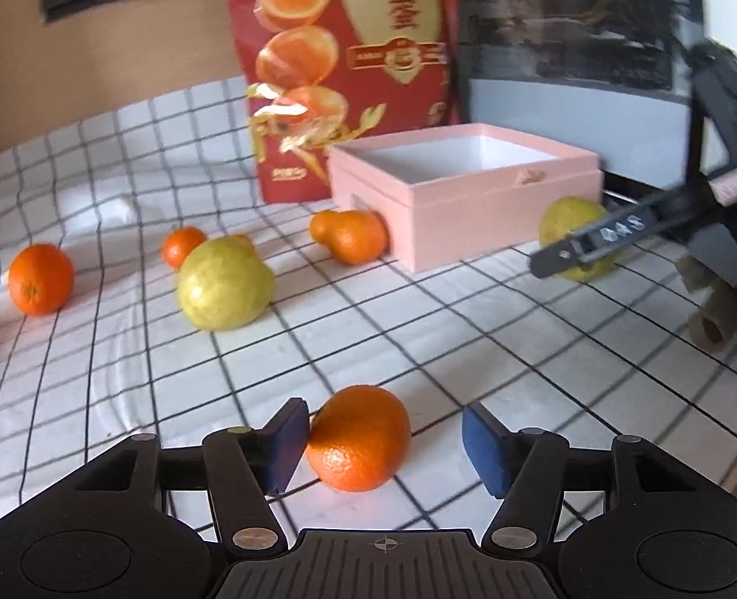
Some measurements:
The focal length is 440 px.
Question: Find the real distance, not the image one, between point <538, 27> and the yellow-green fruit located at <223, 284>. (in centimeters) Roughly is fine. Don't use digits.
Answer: Forty-seven centimetres

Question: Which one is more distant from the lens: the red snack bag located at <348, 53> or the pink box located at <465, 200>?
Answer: The red snack bag

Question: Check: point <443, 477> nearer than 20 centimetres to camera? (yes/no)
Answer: Yes

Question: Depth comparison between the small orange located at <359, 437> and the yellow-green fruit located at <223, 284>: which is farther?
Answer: The yellow-green fruit

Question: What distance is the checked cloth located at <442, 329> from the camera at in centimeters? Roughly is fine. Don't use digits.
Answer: Twenty-six centimetres

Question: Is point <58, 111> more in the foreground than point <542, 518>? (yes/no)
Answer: No

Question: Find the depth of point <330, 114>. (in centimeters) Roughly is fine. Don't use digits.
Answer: Forty-five centimetres

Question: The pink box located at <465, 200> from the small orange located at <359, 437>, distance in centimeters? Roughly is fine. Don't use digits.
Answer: Twenty-two centimetres

